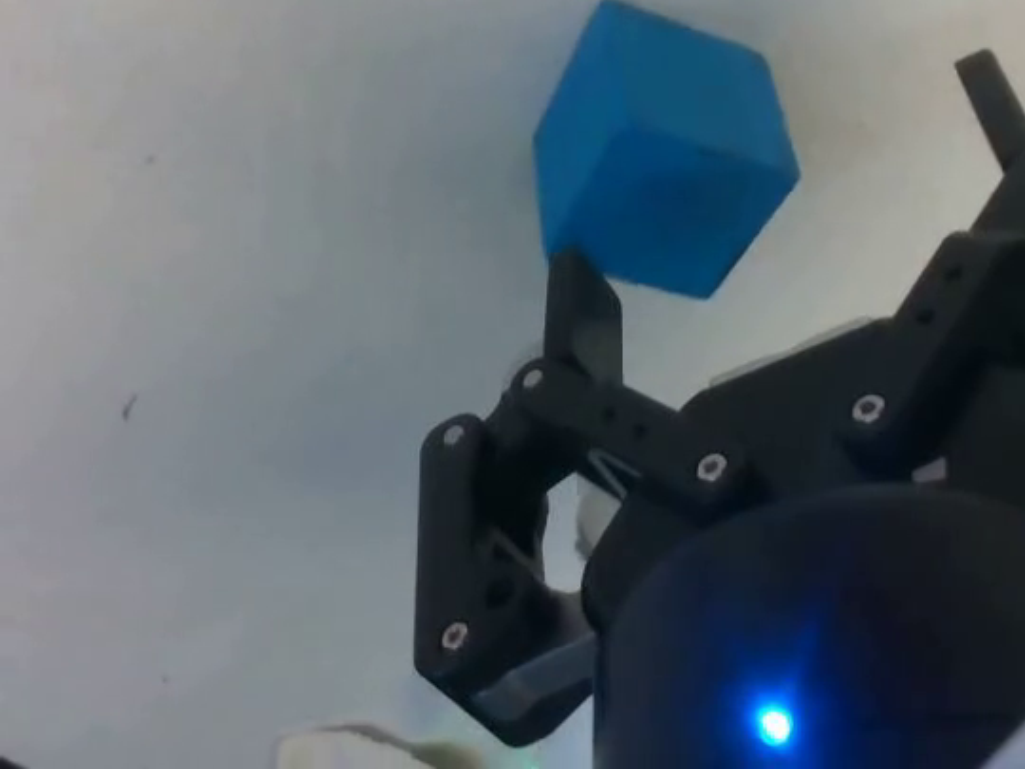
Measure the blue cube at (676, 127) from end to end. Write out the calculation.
Actual span ≈ 6.7 cm
Endpoints: (620, 280), (711, 34)
Apparent span = √((711 - 620)² + (280 - 34)²) = 262 px
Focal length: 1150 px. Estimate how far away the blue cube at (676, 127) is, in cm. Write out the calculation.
Depth = focal length × actual span / apparent span = 1150 × 6.7 / 262 = 29.4 cm
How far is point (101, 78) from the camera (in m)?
0.299
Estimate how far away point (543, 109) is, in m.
0.320
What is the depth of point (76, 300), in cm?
35.9
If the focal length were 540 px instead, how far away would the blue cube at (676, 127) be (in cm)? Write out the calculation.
Depth = focal length × actual span / apparent span = 540 × 6.7 / 262 = 13.8 cm
